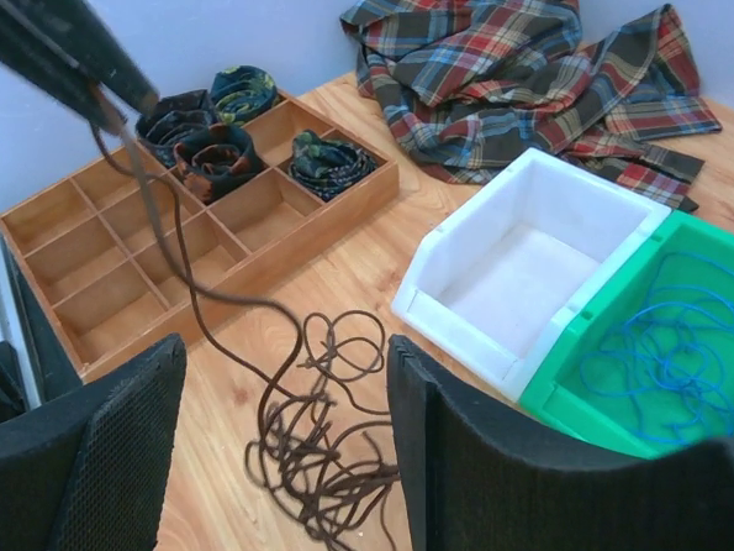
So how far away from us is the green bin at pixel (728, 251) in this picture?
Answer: Approx. 396 mm.
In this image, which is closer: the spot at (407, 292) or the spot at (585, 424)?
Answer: The spot at (585, 424).
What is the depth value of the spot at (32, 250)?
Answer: Approx. 537 mm.
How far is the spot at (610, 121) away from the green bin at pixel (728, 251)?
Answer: Approx. 242 mm.
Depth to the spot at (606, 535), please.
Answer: Approx. 49 mm.
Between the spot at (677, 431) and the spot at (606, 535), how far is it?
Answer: Approx. 400 mm.
